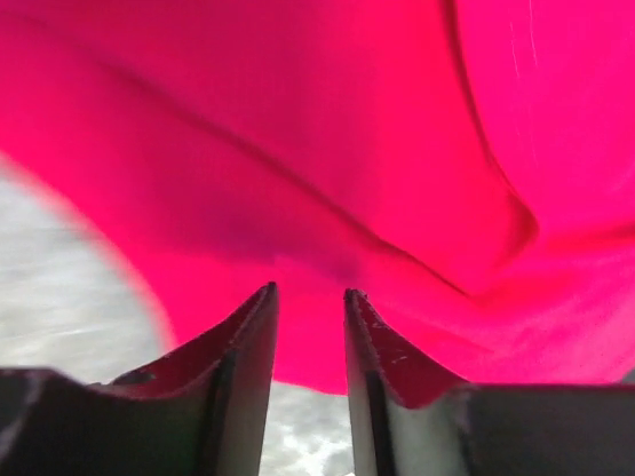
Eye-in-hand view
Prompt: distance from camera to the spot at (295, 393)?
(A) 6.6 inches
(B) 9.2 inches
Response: B

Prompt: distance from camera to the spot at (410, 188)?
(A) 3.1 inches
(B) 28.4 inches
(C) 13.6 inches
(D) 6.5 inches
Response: D

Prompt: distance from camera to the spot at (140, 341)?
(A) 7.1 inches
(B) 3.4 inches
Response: A

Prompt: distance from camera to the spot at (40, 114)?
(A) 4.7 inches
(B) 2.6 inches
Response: A

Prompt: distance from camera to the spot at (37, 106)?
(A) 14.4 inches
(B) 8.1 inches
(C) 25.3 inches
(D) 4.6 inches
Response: D

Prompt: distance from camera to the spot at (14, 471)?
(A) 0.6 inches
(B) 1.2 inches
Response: B

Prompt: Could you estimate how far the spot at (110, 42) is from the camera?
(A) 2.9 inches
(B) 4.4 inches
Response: B

